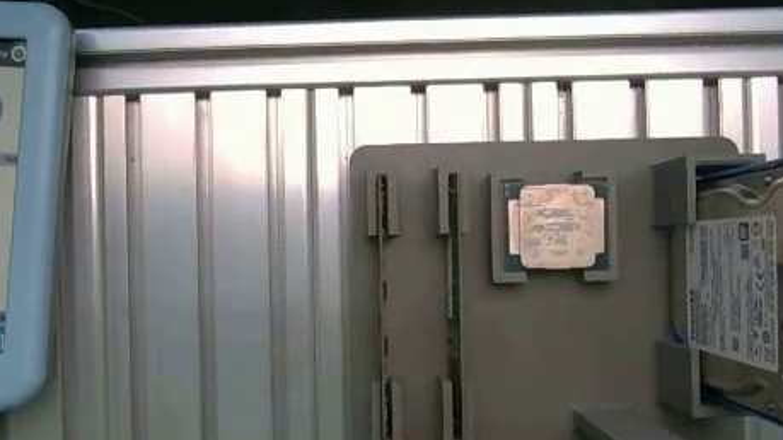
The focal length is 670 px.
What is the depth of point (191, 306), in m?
0.373
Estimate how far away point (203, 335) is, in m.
0.373
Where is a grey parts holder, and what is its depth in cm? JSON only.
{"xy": [551, 345], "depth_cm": 35.8}
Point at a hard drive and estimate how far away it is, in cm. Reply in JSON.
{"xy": [782, 294], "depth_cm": 25.6}
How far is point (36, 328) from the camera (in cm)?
34.2
